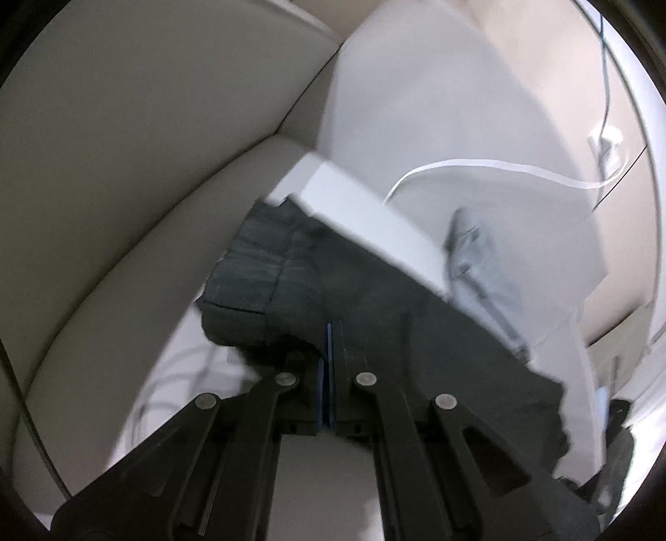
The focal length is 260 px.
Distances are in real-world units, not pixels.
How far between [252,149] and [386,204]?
31.7 centimetres

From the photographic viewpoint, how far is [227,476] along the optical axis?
0.04 meters

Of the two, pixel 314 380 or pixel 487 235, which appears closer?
pixel 314 380

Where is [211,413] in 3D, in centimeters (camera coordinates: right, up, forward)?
(-3.5, -4.2, 6.0)

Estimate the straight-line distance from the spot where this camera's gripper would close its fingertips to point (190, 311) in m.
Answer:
0.12

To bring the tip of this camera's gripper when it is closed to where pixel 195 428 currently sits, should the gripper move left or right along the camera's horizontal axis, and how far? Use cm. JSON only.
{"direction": "left", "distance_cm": 3.7}

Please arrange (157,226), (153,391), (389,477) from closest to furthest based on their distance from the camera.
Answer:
(389,477)
(153,391)
(157,226)

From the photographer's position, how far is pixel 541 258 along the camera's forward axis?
1.780 ft

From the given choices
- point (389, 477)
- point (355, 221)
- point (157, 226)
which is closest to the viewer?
point (389, 477)

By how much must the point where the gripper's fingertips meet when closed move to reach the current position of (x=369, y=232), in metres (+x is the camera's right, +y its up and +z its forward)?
(0.066, 0.097, 0.295)

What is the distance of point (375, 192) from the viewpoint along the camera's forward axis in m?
0.56

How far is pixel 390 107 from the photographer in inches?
17.50

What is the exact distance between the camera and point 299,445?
0.532 ft

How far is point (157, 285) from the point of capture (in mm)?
175

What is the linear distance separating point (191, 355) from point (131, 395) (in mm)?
59

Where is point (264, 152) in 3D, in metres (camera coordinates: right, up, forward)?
(-0.112, 0.201, 0.397)

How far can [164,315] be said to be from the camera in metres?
0.17

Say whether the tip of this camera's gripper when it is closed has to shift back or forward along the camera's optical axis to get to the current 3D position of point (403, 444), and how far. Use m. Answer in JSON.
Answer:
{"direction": "back", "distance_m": 0.080}

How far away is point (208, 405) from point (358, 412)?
46 millimetres

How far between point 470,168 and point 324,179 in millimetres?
331

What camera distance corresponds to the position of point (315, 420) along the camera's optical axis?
0.07 meters

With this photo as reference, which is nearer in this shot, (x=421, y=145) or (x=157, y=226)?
(x=157, y=226)

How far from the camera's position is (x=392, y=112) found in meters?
0.45

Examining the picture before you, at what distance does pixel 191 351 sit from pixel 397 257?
1.167 ft

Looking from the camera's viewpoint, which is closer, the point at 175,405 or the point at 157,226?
the point at 175,405

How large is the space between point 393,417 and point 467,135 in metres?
0.57

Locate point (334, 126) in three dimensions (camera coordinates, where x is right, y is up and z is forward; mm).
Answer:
(8, 307, 489)
